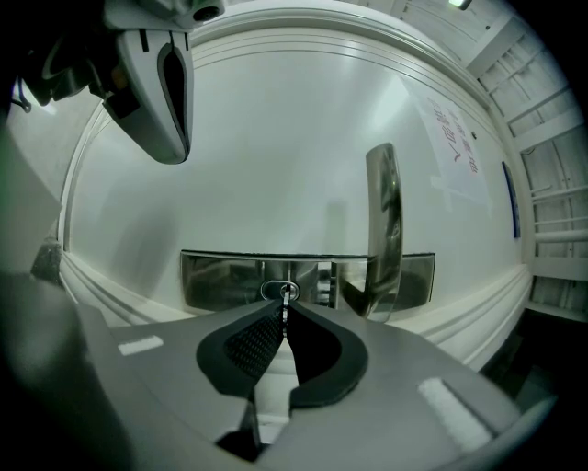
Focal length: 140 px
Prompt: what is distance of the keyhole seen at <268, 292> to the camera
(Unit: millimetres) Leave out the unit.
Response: 131

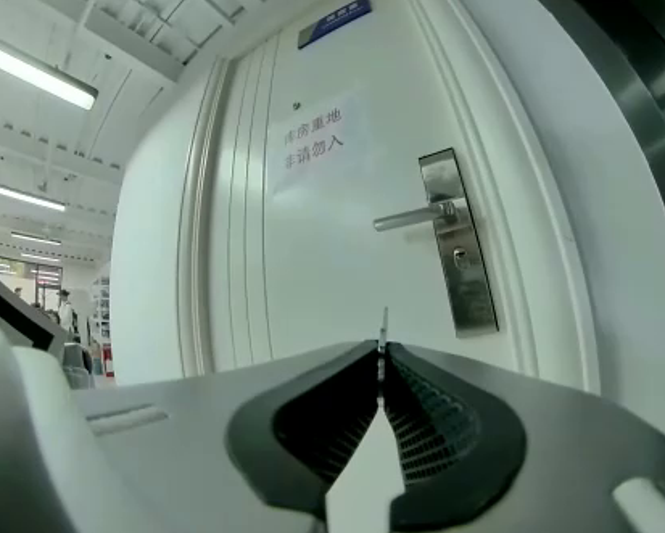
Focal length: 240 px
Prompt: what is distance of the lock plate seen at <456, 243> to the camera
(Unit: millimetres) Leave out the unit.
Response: 357

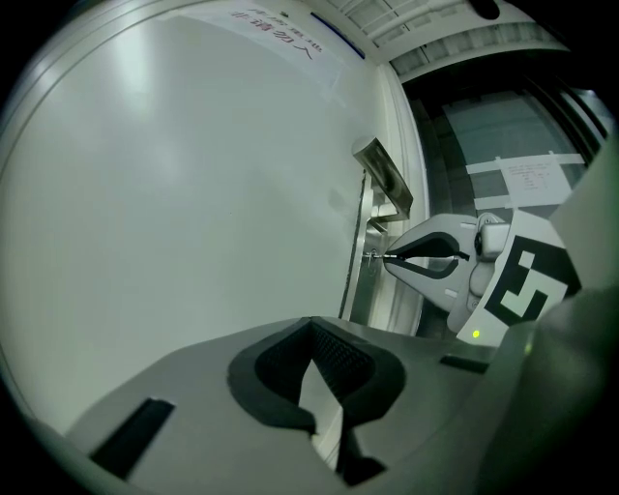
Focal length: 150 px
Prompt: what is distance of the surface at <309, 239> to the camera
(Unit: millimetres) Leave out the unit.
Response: 147

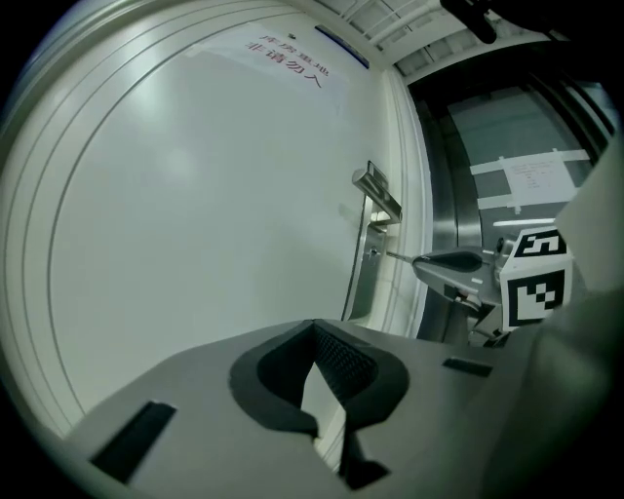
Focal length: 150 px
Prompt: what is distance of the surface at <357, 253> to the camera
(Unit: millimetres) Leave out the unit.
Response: 254

